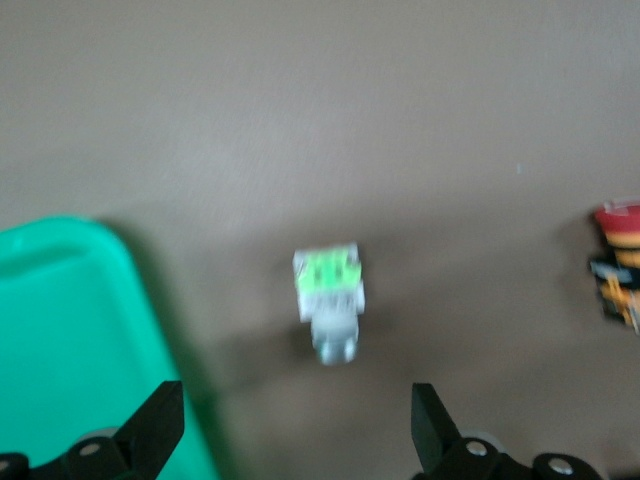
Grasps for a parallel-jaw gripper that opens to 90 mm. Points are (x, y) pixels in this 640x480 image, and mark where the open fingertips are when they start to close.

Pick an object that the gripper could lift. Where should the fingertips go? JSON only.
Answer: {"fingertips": [[282, 308], [376, 296]]}

